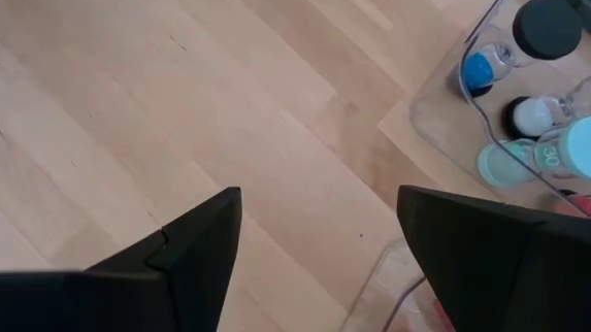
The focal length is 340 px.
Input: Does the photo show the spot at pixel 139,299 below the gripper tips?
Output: Yes.
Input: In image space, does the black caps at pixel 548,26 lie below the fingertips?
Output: No.
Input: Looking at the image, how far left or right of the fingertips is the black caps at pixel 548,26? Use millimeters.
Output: 169 mm to the right, roughly.
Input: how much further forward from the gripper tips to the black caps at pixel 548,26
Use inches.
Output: Something like 6.0 in.
